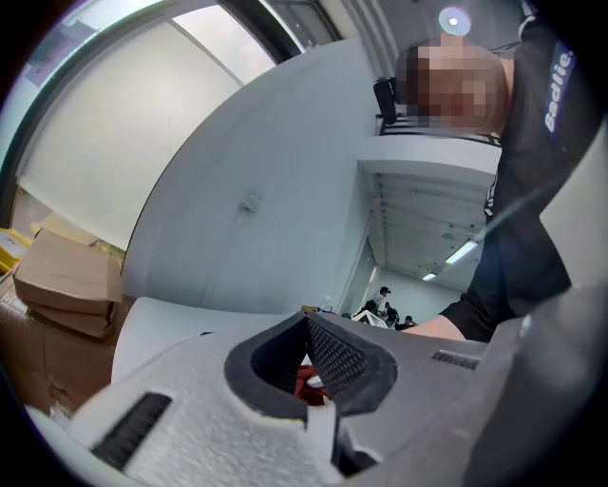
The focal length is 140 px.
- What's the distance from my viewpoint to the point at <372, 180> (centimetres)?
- 167.0 centimetres
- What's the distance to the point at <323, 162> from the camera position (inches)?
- 38.6 inches
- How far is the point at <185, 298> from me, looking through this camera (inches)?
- 18.6 inches
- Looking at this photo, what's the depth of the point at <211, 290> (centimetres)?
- 56.4 centimetres
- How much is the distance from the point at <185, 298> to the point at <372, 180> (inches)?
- 82.6 inches
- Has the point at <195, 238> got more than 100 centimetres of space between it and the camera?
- no
